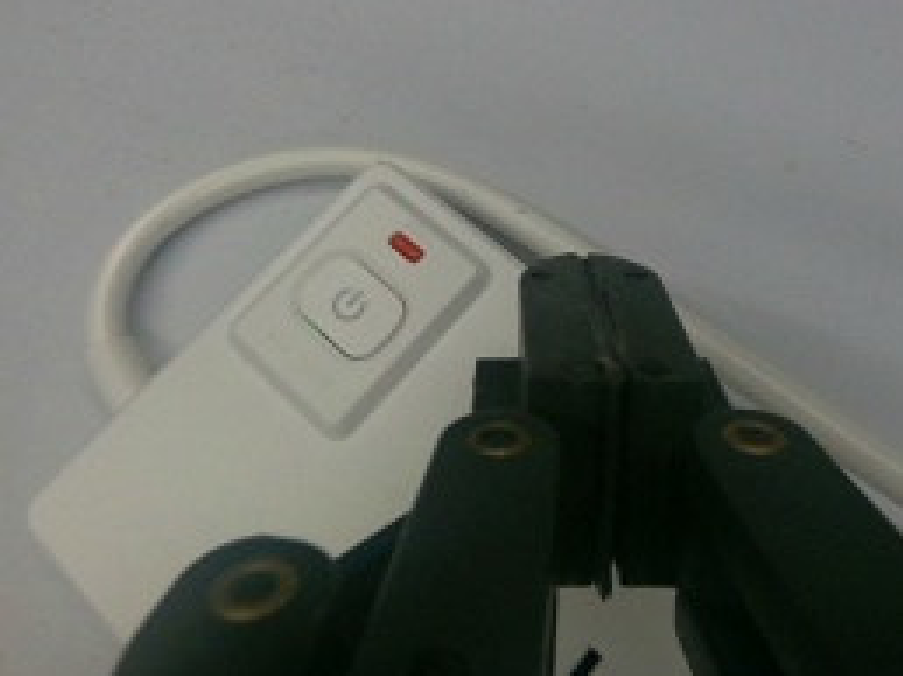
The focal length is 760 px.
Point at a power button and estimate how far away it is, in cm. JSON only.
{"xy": [351, 302], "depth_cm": 12.8}
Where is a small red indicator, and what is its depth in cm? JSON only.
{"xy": [400, 243], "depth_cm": 13.2}
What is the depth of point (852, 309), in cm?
14.9
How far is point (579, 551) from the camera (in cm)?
8.0
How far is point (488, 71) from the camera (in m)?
0.175
